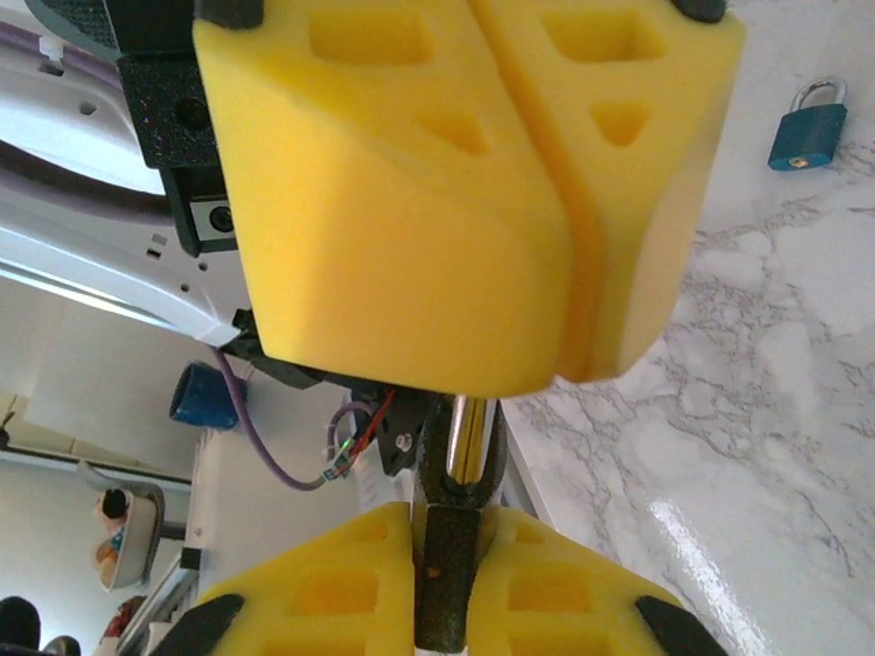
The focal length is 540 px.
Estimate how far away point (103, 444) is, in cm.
197.2
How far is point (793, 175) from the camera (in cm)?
24.1
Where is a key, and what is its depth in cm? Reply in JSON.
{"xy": [465, 435], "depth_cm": 7.5}
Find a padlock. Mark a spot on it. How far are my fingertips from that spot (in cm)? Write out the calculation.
Where the fingertips would meet: pixel (440, 540), depth ≈ 9.3 cm
Padlock: pixel (805, 126), depth ≈ 23.4 cm
Forward = object depth − fingertip depth = 23.4 − 9.3 = 14.1 cm
Right of the fingertips ≈ 16.1 cm
Down from the fingertips ≈ -12.7 cm
Distance = √(forward² + right² + down²) = √(14.1² + 16.1² + (-12.7)²) = 24.9 cm
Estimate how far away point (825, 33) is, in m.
0.253
